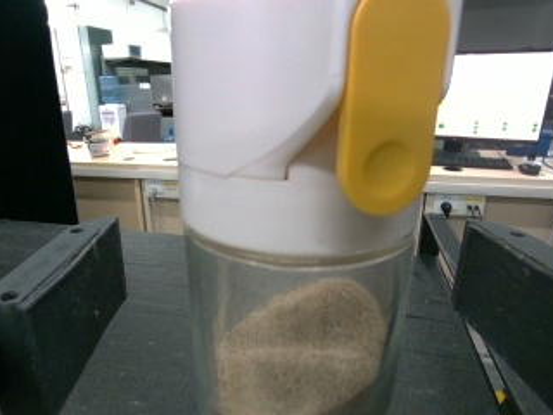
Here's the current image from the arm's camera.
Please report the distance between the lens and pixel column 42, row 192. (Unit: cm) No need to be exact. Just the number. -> 114
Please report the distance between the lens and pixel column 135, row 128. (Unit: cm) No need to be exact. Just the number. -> 322
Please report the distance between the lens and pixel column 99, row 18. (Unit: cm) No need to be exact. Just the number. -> 411
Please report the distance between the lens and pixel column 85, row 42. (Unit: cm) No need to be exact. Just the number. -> 396
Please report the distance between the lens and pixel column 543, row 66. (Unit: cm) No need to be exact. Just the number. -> 162
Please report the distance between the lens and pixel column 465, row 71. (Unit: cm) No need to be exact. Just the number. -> 160
